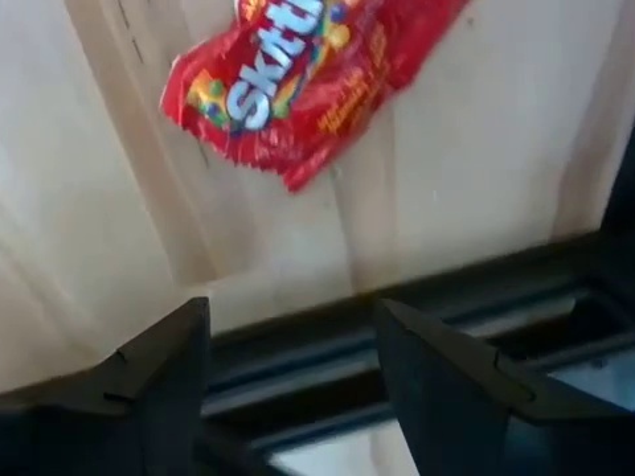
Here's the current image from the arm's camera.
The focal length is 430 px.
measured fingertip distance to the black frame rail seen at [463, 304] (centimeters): 12
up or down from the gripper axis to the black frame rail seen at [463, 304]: down
